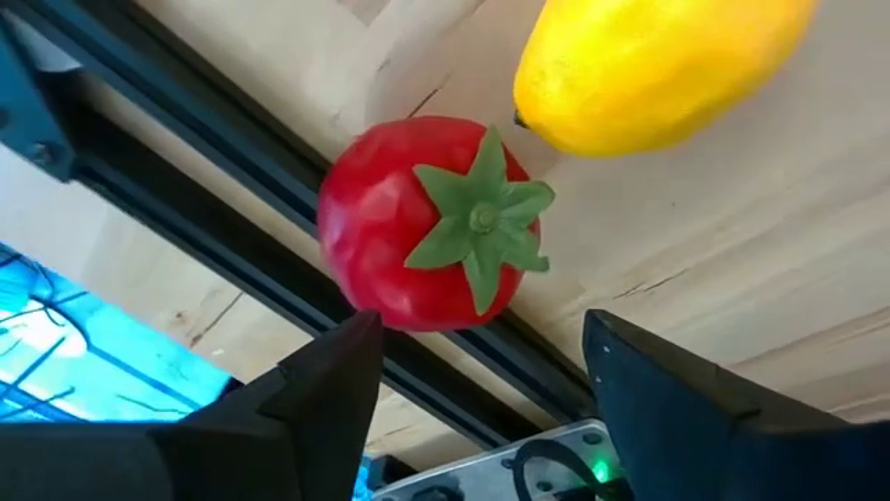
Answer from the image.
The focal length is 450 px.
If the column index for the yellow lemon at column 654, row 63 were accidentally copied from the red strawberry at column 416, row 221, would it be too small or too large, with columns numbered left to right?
Too small
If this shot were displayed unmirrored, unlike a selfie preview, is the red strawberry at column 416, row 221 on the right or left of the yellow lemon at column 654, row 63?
Left
